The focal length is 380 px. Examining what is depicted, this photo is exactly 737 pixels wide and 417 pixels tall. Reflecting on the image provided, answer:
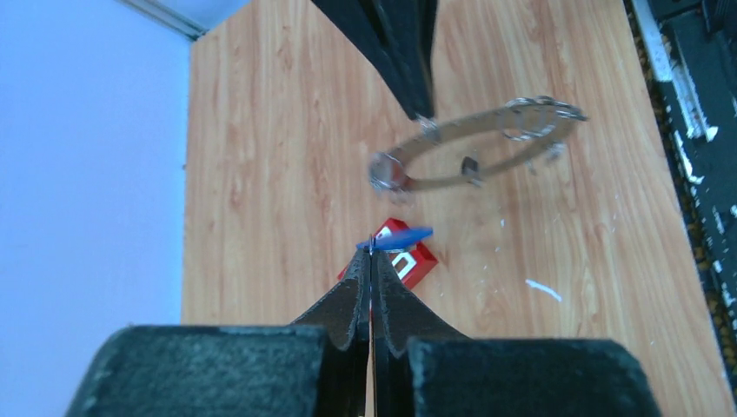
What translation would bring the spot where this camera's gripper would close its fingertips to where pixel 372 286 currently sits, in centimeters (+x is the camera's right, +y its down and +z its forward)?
(0.1, 0.3, -4.4)

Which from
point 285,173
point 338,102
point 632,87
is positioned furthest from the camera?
point 285,173

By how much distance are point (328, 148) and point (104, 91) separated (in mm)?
444

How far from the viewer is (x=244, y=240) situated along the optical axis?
1.919 feet

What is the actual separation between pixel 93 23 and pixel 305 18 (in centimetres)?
39.5

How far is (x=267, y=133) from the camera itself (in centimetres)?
59.2

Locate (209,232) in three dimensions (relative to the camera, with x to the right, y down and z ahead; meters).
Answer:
(-0.282, 0.035, 0.640)

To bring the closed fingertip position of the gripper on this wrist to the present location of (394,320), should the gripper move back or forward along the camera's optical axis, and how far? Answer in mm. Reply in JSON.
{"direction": "back", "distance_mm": 68}

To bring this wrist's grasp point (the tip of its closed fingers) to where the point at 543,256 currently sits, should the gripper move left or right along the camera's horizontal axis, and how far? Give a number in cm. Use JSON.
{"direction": "right", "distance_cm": 15.6}

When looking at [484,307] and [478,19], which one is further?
[478,19]

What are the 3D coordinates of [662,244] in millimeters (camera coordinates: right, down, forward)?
(228, 26, 295)

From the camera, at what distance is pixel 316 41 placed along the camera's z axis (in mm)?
559

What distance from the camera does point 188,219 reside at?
0.684 metres

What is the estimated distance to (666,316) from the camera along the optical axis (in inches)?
11.31

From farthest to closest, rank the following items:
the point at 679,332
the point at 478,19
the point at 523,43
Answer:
the point at 478,19, the point at 523,43, the point at 679,332

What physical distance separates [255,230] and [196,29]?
0.518m

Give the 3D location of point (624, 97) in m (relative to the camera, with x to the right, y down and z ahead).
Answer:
(0.218, -0.100, 0.325)

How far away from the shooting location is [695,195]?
289mm

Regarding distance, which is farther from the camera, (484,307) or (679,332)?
(484,307)

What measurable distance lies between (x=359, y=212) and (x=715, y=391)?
0.355 metres

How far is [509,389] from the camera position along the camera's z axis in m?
0.031

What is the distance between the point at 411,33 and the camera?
0.151 metres

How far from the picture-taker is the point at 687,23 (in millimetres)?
308

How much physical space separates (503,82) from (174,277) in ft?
2.062

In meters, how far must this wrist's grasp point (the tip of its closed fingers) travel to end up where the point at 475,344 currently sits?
0.116

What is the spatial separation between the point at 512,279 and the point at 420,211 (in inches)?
4.78

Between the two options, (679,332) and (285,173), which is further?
(285,173)
